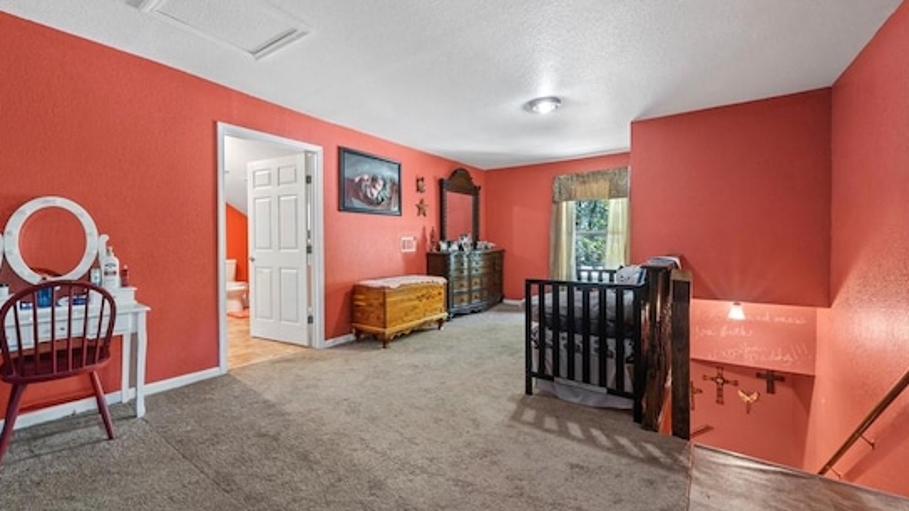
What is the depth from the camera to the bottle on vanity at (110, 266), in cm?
246.7
